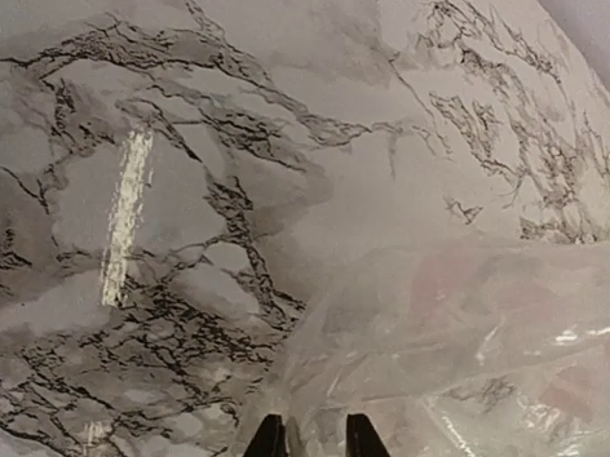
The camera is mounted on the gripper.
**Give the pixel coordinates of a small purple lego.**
small purple lego not visible

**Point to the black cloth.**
not in the image

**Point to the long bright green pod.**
long bright green pod not found

**Point to the bag.**
512,367

